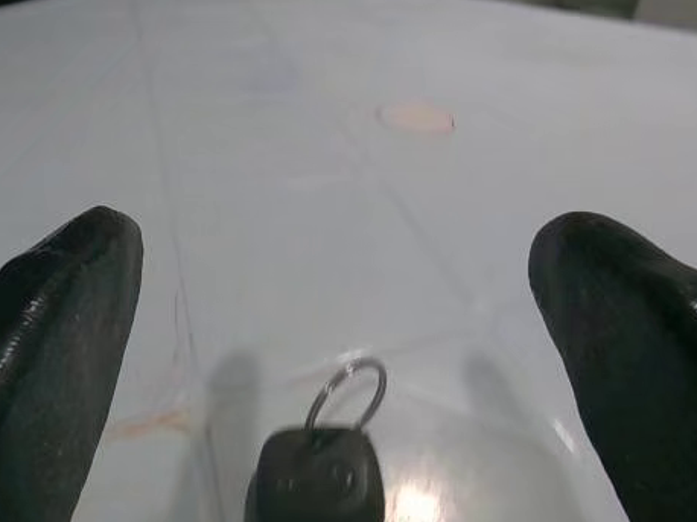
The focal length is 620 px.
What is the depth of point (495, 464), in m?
0.179
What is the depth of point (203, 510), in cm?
16.1
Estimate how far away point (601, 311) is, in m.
0.083
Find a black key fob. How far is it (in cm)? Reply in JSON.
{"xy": [318, 487], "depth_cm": 14.7}
